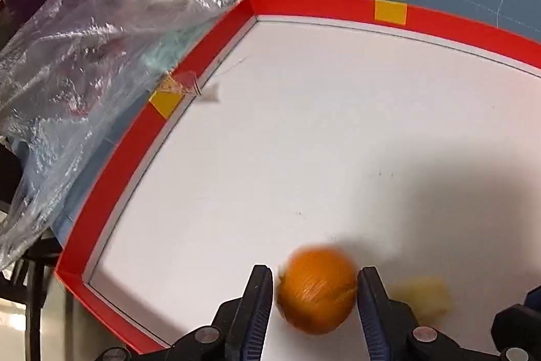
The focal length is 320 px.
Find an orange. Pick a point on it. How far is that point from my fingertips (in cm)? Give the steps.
Where the fingertips would meet: at (309, 274), depth ≈ 13.1 cm
Orange: at (318, 281), depth ≈ 11.2 cm
Ahead = object depth - fingertip depth = 11.2 - 13.1 = -1.9 cm
Right of the fingertips ≈ 0.3 cm
Down from the fingertips ≈ -0.2 cm
Straight-line distance = √(ahead² + right² + down²) = √((-1.9)² + 0.3² + (-0.2)²) = 1.9 cm
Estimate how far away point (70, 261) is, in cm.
14.4
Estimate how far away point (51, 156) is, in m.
0.198
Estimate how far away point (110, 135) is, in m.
0.208
